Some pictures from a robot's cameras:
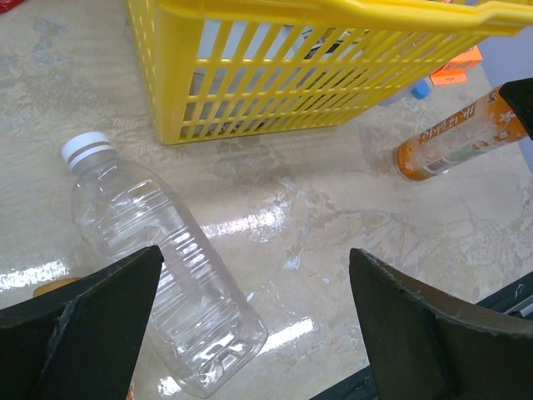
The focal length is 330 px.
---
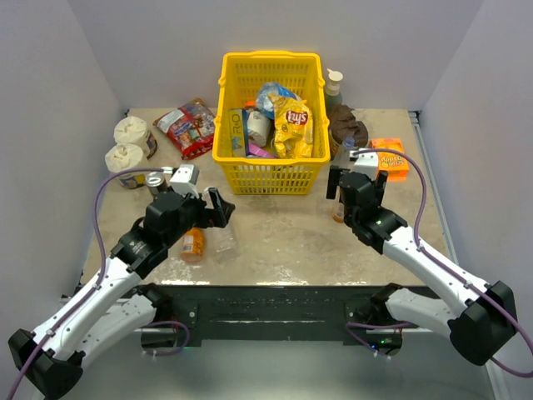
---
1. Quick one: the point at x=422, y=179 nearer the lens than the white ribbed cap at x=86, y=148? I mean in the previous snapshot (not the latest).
No.
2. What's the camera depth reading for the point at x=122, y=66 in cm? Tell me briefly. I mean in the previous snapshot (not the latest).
Maybe 36.2cm.
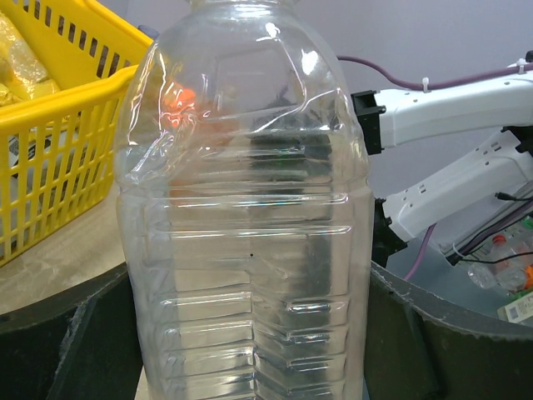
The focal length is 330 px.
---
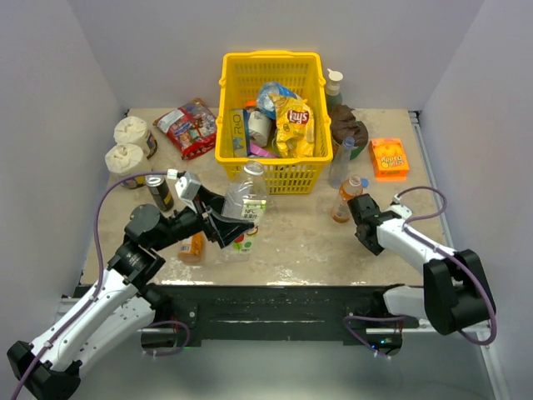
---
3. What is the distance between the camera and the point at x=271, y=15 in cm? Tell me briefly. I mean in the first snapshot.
Roughly 16.3cm from the viewpoint.
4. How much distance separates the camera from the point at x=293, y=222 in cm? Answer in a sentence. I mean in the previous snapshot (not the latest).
I'd say 9.2cm.
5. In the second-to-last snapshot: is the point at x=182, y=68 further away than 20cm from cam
No.
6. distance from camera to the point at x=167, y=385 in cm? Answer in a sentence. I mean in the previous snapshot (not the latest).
It's 9.9cm away.
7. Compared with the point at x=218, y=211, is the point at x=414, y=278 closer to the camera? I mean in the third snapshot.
No.
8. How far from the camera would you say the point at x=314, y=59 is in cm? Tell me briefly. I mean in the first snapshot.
Roughly 24.0cm.
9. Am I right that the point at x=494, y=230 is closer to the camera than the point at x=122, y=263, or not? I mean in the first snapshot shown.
No.
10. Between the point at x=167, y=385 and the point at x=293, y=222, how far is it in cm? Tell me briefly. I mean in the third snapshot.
Around 6.4cm, point to point.
